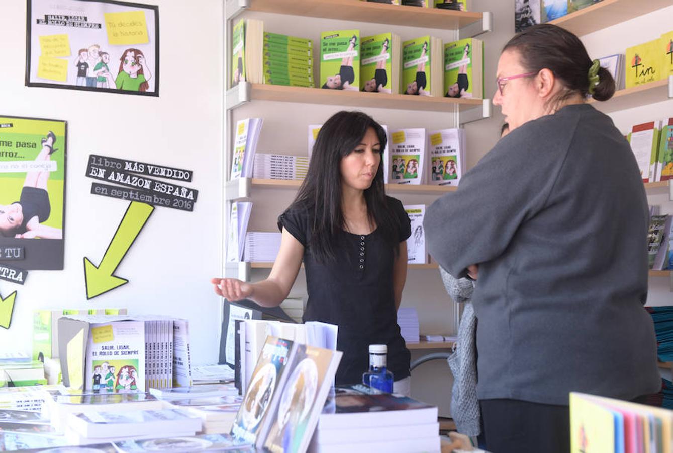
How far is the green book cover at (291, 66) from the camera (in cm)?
332.2
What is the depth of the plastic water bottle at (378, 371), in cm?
152.8
